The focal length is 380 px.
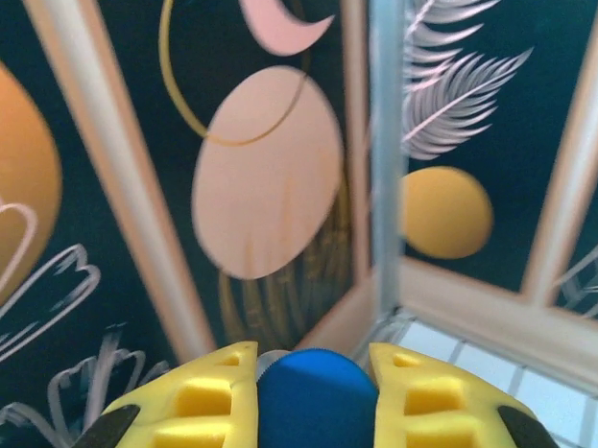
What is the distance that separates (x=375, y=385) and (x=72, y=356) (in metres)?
0.328

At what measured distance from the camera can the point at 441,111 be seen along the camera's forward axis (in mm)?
566

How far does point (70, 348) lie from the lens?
0.312 meters

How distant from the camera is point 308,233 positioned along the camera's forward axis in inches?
21.48

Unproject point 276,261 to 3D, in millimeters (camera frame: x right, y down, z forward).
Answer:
(-29, 50, 505)

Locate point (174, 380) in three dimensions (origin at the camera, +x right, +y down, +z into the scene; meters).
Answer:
(-0.024, 0.030, 0.071)

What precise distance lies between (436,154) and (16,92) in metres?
0.541

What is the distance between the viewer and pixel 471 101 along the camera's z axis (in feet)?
1.743

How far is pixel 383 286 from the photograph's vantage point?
2.576 ft

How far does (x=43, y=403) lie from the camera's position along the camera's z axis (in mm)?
306

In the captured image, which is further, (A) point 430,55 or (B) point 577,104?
(A) point 430,55

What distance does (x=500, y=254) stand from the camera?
618 millimetres

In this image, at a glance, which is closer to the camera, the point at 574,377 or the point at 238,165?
the point at 238,165

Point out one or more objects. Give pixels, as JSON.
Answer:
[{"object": "blue cap", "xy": [314, 407]}]

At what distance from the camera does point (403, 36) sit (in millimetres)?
538

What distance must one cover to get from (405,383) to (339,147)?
49.9 centimetres

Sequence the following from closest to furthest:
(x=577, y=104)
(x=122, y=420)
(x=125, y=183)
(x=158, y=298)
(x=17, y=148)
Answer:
(x=122, y=420)
(x=17, y=148)
(x=125, y=183)
(x=158, y=298)
(x=577, y=104)

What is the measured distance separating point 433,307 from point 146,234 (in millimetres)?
612
